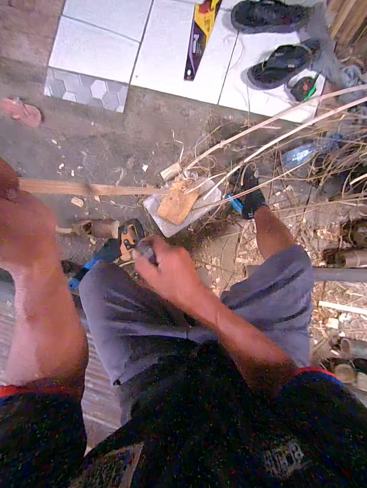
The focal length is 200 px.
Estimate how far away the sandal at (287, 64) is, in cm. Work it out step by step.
Edges: (252, 86), (318, 40)
Real size ≈ 32.6 cm
Size in pixels = sqrt((318 - 252)^2 + (86 - 40)^2) = 80 px
Distance from the camera = focal length * real size / size in pixels = 200 * 32.6 / 80 = 81.5 cm
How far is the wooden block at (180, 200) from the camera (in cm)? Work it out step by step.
Edges: (186, 181), (163, 219)
Real size ≈ 18.2 cm
Size in pixels = sqrt((186 - 163)^2 + (219 - 181)^2) = 44 px
Distance from the camera = focal length * real size / size in pixels = 200 * 18.2 / 44 = 82.7 cm
